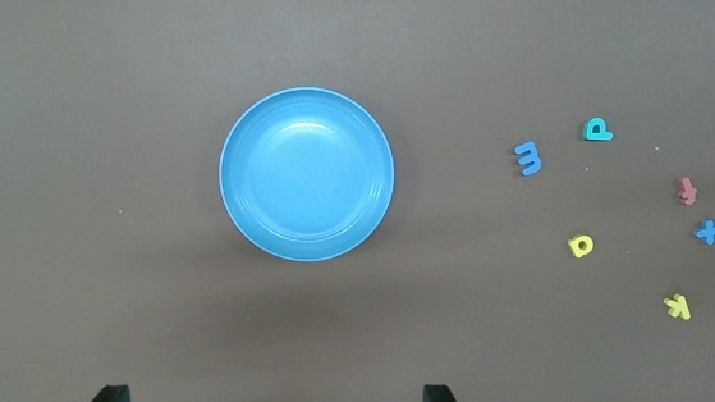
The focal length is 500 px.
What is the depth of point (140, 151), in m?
0.578
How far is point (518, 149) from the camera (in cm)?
57.6
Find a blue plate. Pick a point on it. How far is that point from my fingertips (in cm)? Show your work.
Where the fingertips would meet: at (278, 396), depth ≈ 16.4 cm
Blue plate: at (306, 176), depth ≈ 57.8 cm
Ahead = object depth - fingertip depth = 57.8 - 16.4 = 41.4 cm
Right of the fingertips ≈ 0.6 cm
Down from the fingertips ≈ -10.1 cm
Total distance = √(ahead² + right² + down²) = √(41.4² + 0.6² + (-10.1)²) = 42.6 cm
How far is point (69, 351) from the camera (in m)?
0.622
